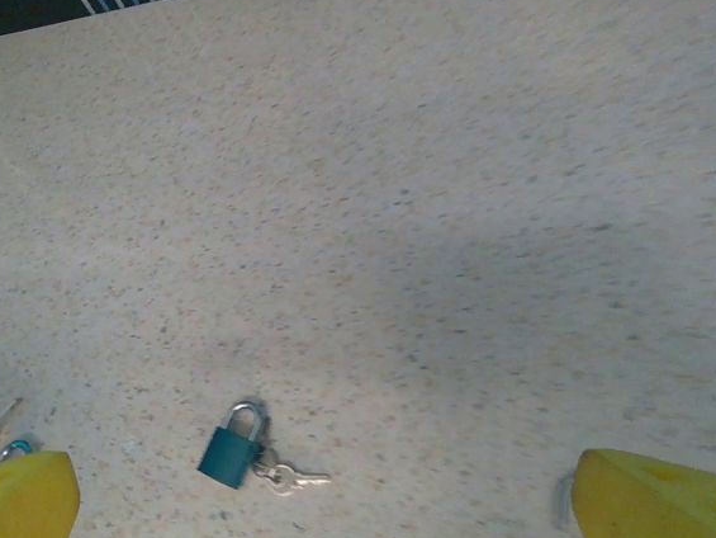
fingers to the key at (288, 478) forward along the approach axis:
4.4 inches
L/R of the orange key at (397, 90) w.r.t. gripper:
Not in this picture
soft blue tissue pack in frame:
False
